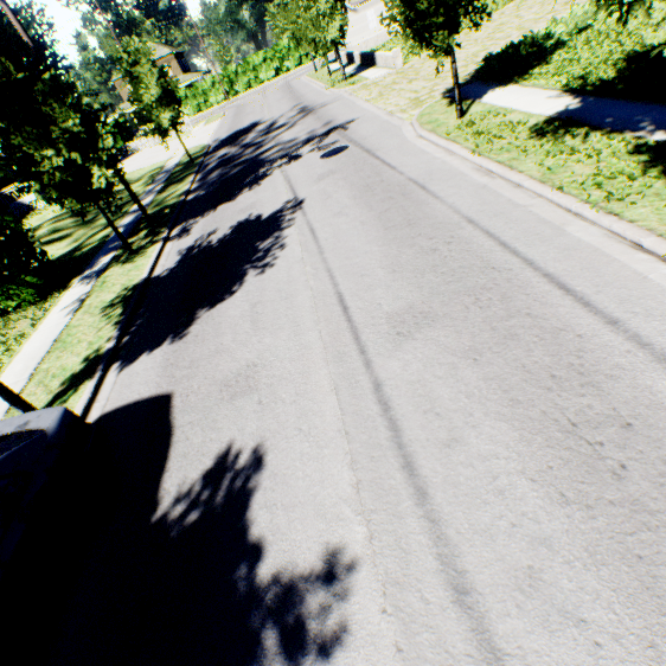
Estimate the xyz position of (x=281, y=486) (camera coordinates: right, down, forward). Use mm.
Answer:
(-579, 1688, 4206)

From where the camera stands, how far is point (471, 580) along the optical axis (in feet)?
10.1

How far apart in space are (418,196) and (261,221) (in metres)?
4.56

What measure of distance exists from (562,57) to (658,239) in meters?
10.3

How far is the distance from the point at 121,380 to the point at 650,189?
30.2 feet

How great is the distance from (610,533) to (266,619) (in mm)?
2857

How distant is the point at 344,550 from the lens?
352cm

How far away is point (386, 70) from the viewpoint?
73.0ft

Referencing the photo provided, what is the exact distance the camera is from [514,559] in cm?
308

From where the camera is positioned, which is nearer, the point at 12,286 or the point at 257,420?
the point at 257,420

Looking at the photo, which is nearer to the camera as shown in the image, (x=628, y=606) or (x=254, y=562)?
(x=628, y=606)

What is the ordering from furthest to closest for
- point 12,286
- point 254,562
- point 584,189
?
point 12,286 > point 584,189 > point 254,562

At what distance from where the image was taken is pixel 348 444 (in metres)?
4.32

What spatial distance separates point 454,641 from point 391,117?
15309 mm

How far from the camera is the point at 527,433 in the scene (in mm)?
3783

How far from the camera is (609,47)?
35.4 feet

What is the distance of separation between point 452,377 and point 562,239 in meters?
3.01

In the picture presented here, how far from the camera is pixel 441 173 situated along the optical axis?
8970 millimetres

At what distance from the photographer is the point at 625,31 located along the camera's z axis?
10.9 m

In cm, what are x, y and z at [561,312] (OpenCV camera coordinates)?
(277, -26, 476)

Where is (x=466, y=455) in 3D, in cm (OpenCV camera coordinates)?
(129, 119, 381)

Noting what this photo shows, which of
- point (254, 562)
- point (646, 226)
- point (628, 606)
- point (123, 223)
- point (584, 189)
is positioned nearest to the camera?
point (628, 606)

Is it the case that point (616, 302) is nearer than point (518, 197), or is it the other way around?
point (616, 302)
